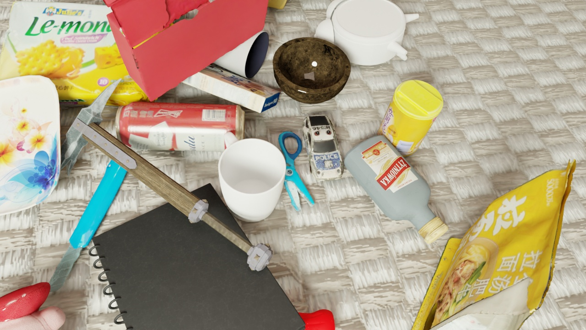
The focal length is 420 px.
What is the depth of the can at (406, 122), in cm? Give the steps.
Opposite edges: (430, 84), (393, 145)
Real size parallel to the image plane: about 10.3 cm
Size in the image = sqrt((430 - 393)^2 + (145 - 84)^2) = 71 px
Depth = focal length * real size / size in the image = 420 * 10.3 / 71 = 60.9 cm
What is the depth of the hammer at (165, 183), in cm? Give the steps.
Opposite edges: (102, 92), (261, 270)
Real size parallel to the image plane: about 29.1 cm
Size in the image = sqrt((261 - 102)^2 + (270 - 92)^2) = 239 px
Depth = focal length * real size / size in the image = 420 * 29.1 / 239 = 51.1 cm
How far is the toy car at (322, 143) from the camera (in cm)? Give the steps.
Opposite edges: (316, 114), (329, 180)
Real size parallel to the image plane: about 9.7 cm
Size in the image = sqrt((329 - 316)^2 + (180 - 114)^2) = 67 px
Depth = focal length * real size / size in the image = 420 * 9.7 / 67 = 60.8 cm
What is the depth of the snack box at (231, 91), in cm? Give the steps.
Opposite edges: (195, 73), (275, 104)
Real size parallel to the image plane: about 13.1 cm
Size in the image = sqrt((275 - 195)^2 + (104 - 73)^2) = 86 px
Depth = focal length * real size / size in the image = 420 * 13.1 / 86 = 64.0 cm
